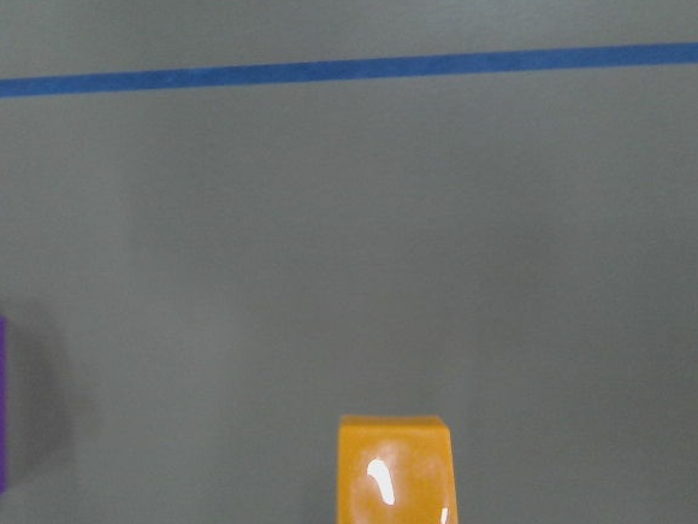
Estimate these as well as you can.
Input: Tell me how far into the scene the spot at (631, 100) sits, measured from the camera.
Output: approximately 26.8 cm
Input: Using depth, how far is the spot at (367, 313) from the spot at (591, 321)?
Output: approximately 10.9 cm
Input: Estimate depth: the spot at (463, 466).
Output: approximately 27.5 cm
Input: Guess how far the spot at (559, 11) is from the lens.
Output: approximately 27.2 cm
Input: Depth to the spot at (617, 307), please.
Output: approximately 26.8 cm
